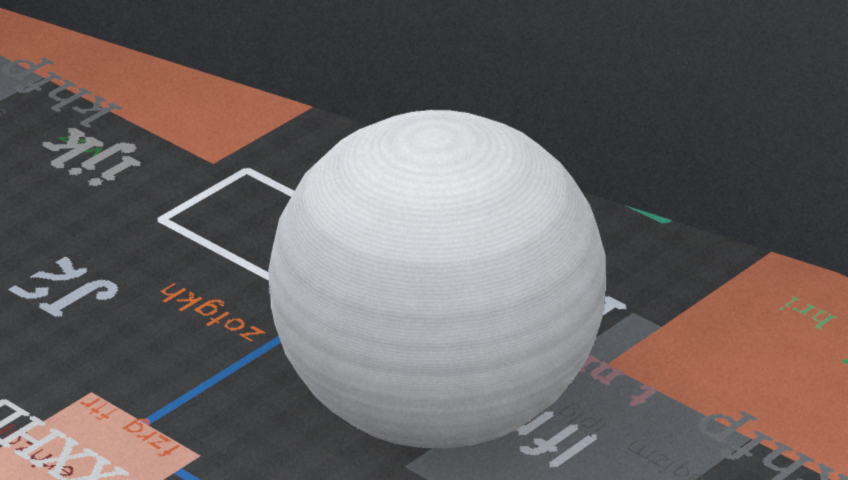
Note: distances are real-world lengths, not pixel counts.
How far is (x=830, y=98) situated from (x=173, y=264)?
0.480 feet

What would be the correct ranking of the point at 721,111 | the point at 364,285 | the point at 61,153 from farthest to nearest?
1. the point at 61,153
2. the point at 721,111
3. the point at 364,285

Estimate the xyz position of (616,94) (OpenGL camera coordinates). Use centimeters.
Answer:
(4.2, 3.2, -74.6)

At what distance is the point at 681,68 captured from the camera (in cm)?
73.2

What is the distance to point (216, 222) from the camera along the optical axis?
2.488 feet

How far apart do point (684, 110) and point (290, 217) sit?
0.110m

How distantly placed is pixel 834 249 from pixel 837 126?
0.101ft

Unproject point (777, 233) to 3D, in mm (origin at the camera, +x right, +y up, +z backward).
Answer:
(76, 1, -741)

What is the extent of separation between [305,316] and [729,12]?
12.2 cm

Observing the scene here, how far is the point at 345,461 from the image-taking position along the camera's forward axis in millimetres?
686

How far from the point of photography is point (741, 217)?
0.744 meters

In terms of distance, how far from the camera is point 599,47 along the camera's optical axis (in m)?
0.742

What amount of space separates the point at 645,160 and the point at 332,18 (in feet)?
0.269

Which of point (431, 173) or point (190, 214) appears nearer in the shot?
point (431, 173)

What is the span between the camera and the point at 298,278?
660 millimetres

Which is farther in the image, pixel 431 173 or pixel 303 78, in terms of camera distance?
pixel 303 78

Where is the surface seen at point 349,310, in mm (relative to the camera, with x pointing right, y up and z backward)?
(-14, -13, -651)

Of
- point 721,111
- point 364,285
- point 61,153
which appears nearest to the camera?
point 364,285

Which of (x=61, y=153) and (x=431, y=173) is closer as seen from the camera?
(x=431, y=173)

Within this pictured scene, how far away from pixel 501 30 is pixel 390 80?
37 millimetres

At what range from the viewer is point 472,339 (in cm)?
64.9

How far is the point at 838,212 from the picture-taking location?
729 mm

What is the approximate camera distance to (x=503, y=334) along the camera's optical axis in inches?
25.61
